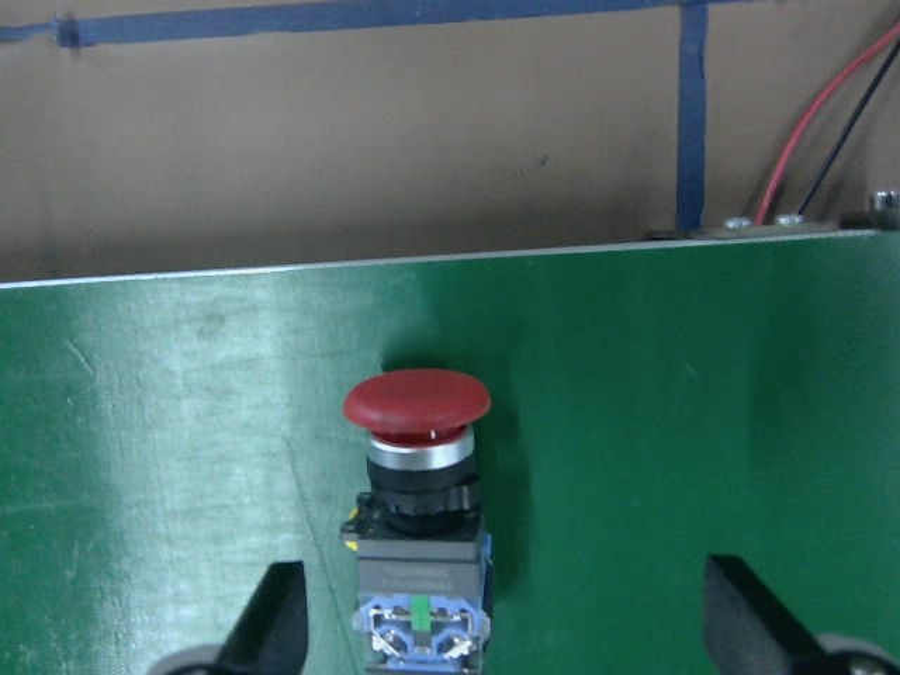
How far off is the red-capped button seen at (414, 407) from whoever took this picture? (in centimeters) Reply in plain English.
The red-capped button seen at (414, 407) is at a depth of 17.4cm.
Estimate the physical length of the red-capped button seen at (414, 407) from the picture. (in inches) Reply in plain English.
In the real world, the longest dimension of the red-capped button seen at (414, 407) is about 1.6in.
